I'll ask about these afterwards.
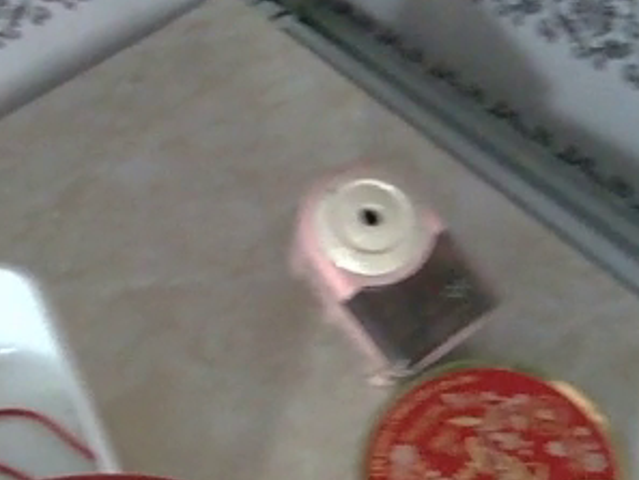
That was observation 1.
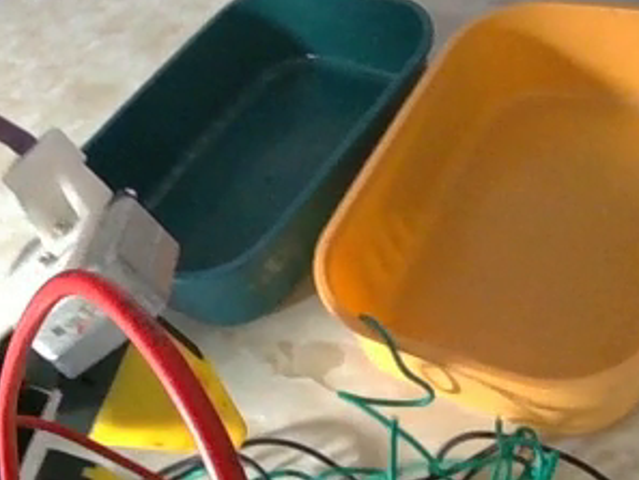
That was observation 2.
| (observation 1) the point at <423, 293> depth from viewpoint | 357 millimeters |
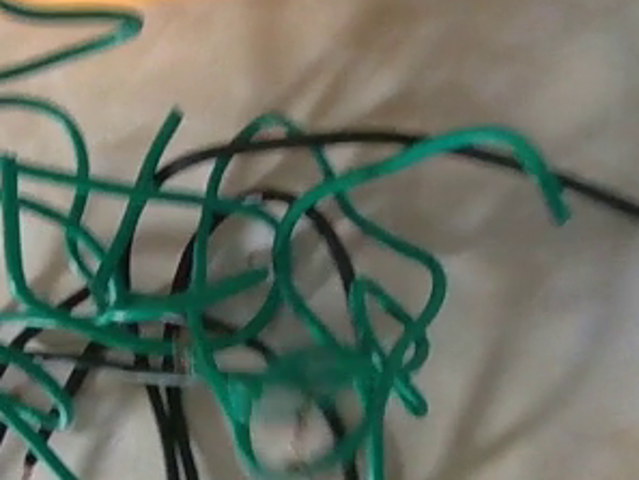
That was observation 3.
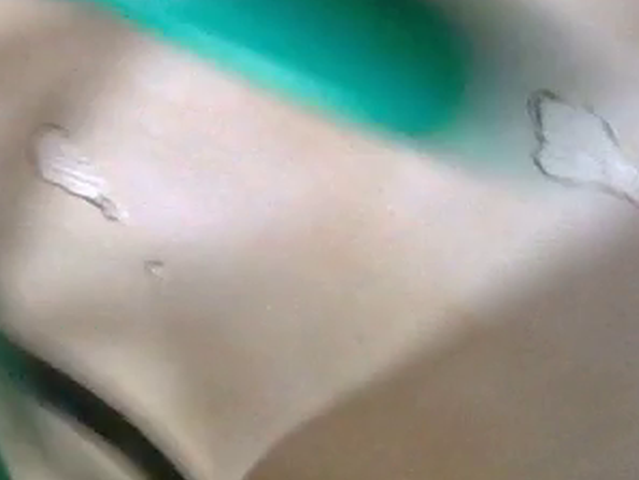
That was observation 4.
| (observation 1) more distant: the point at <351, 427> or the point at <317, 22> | The point at <317, 22> |
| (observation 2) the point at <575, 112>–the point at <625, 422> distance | 200 millimeters |
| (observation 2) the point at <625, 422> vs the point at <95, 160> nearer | The point at <625, 422> |
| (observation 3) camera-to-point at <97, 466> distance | 195 millimeters |
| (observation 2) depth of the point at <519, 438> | 380 millimeters |
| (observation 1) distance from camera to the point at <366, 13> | 636 millimeters |
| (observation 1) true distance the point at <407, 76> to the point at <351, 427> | 273 millimeters |
